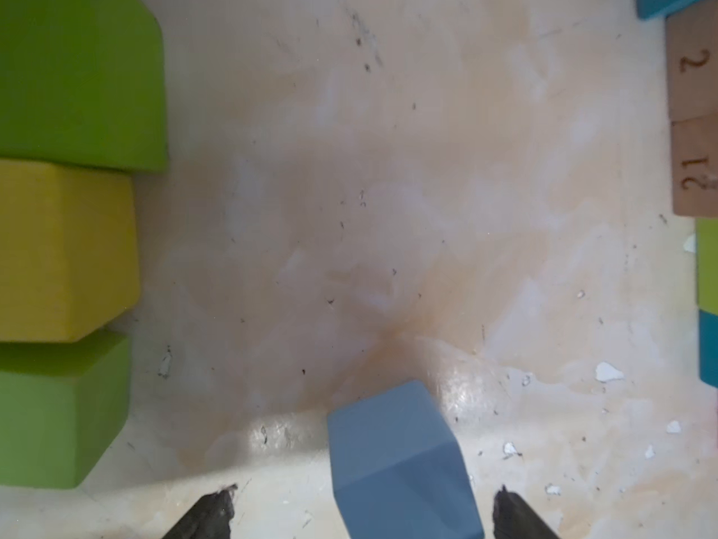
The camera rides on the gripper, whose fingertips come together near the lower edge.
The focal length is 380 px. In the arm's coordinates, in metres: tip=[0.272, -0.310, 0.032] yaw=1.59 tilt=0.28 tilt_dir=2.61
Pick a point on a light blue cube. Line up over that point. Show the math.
Light blue cube: at (401, 482)
Spot straight below the gripper: (354, 516)
Error right in the picture ≈ 0.008 m
Error up in the picture ≈ 0.015 m
Picture right, in the arm's axes = (cos(yaw), sin(yaw)) = (cos(1.59), sin(1.59)) = (-0.019, 1.000)
Picture up, in the arm's axes = (-sin(yaw), cos(yaw)) = (-1.000, -0.019)
Move = error right × picture right + error up × picture up = 0.008 × (-0.019, 1.000) + 0.015 × (-1.000, -0.019) = (-0.015, 0.008) m
New position = tip + move = (0.272, -0.310) + (-0.015, 0.008) = (0.257, -0.302) m
Length of the move = √((-0.015)² + 0.008²) = 0.017 m
Lined up before the move (within 0.02 m)? 0.017 < 0.02, so yes
